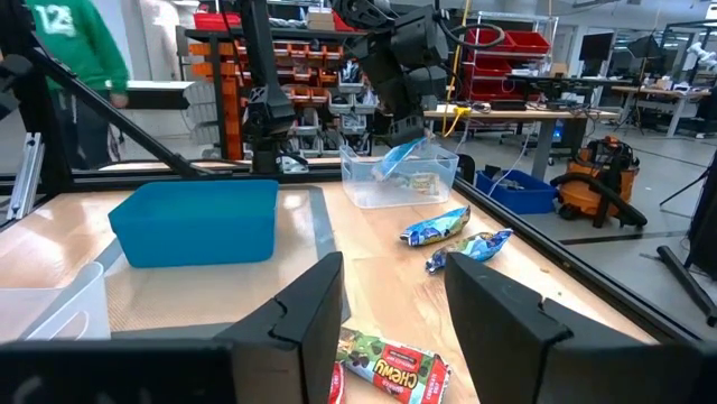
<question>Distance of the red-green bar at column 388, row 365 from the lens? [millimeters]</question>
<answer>approx. 281 mm</answer>
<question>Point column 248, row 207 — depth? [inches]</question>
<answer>approx. 20.7 in</answer>
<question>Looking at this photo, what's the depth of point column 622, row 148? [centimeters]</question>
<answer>approx. 244.1 cm</answer>
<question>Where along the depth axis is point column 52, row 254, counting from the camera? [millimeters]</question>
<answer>approx. 451 mm</answer>
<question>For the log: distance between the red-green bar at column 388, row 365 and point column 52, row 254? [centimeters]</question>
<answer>approx. 44.6 cm</answer>
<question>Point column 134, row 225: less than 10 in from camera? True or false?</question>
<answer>false</answer>
